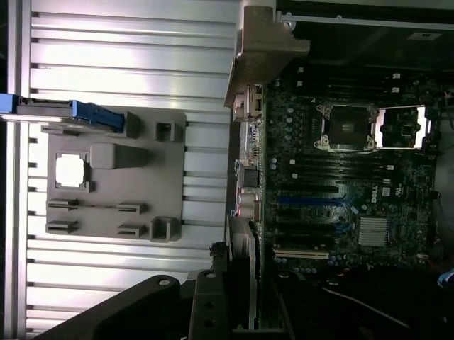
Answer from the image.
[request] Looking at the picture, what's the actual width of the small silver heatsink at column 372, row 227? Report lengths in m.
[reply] 0.044 m
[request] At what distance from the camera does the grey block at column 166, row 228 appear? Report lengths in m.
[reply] 0.431 m
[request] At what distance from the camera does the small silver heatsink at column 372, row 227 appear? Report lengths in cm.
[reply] 42.9 cm
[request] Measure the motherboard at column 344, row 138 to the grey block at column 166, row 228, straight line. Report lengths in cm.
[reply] 30.6 cm
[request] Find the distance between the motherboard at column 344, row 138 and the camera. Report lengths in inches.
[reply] 16.7 in
